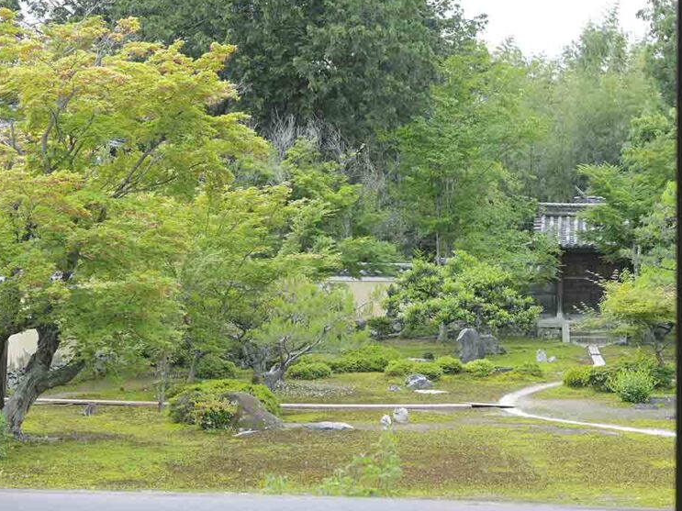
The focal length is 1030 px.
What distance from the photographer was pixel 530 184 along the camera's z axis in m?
12.6

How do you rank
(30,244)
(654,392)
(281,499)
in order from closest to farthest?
(281,499), (30,244), (654,392)

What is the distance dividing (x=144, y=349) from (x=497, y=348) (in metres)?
4.15

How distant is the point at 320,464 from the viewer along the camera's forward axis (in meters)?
9.37

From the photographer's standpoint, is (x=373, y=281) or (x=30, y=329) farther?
(x=373, y=281)

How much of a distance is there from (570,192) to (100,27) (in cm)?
624

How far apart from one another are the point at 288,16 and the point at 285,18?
0.05m

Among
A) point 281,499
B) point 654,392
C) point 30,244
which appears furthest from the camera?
point 654,392

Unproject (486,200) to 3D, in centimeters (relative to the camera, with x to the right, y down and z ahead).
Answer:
(169, -64, 1204)

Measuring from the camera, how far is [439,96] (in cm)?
1216

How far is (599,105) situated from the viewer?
12.7 m

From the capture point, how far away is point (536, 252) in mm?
11930

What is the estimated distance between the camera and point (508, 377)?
11308mm

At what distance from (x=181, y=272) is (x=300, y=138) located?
2.50 meters

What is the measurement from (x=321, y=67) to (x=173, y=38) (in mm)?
1766

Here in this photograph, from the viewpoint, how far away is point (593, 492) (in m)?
9.17

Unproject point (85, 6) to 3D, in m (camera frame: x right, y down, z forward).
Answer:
(-3.07, -2.99, 12.32)

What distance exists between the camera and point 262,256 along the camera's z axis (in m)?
10.9

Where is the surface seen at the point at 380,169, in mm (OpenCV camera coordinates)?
(465, -1019, 12170)

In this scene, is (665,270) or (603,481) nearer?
(603,481)

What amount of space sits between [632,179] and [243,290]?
15.7 feet

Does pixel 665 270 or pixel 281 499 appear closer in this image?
pixel 281 499

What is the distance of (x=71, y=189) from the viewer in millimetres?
8614
